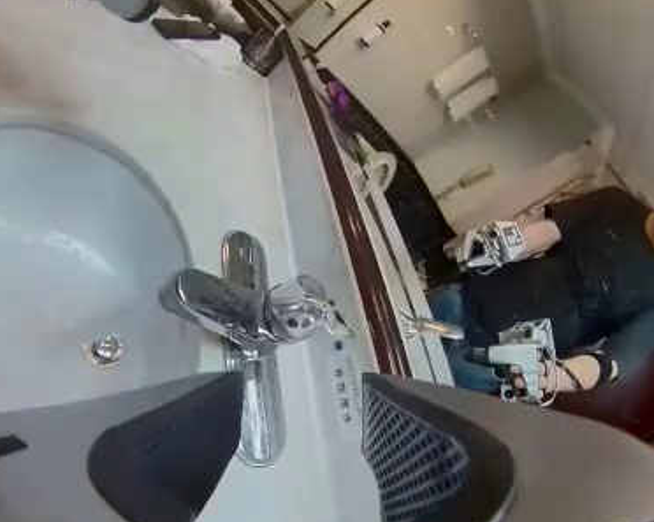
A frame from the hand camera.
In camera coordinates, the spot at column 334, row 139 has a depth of forty-one centimetres.
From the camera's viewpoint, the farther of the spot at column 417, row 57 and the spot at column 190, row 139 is the spot at column 417, row 57.
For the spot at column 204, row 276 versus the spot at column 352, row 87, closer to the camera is the spot at column 204, row 276.
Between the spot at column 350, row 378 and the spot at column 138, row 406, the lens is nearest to the spot at column 138, row 406.
